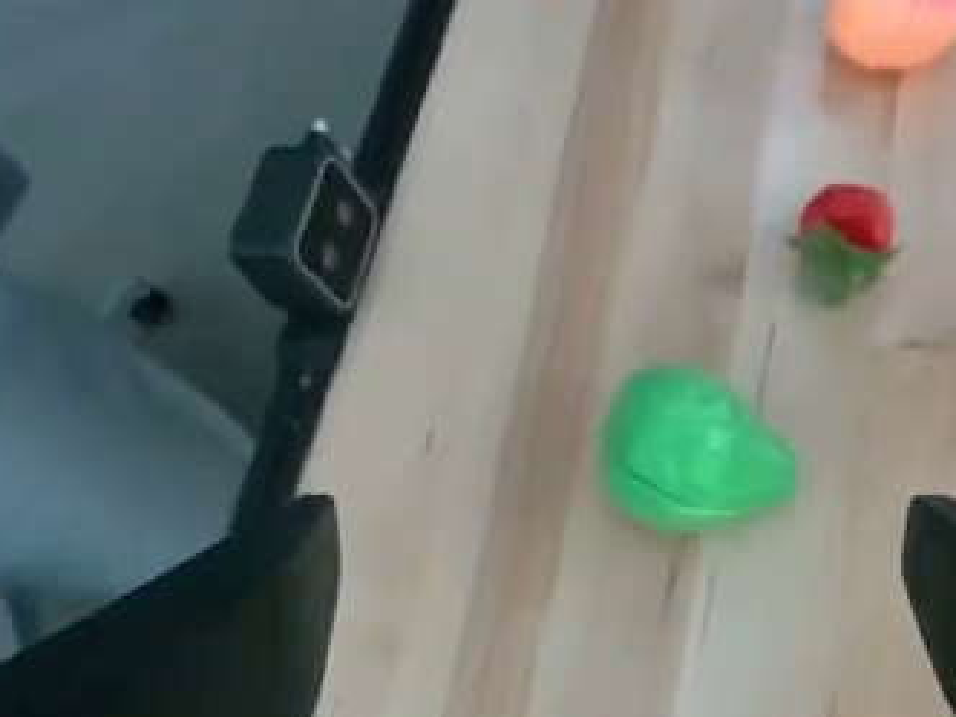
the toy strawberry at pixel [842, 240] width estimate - 4.1 centimeters
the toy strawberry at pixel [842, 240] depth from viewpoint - 30.6 centimeters
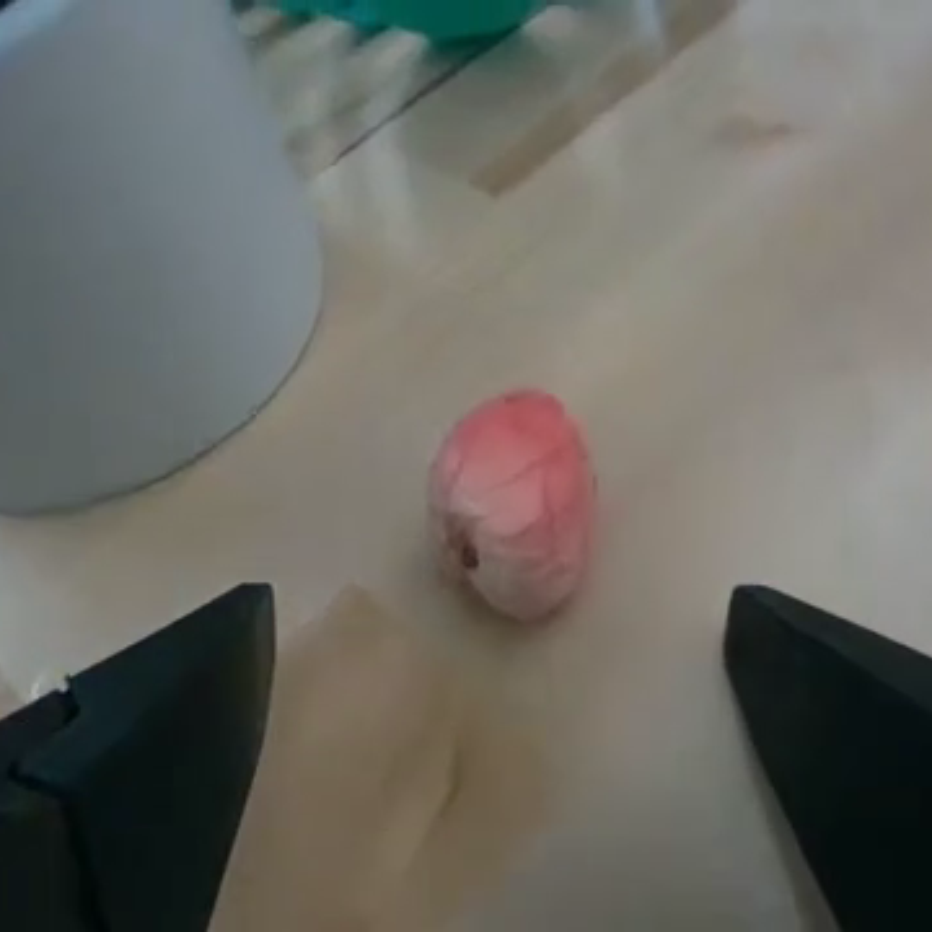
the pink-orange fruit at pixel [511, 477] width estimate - 2.3 centimeters
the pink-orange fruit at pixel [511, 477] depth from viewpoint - 11.2 centimeters
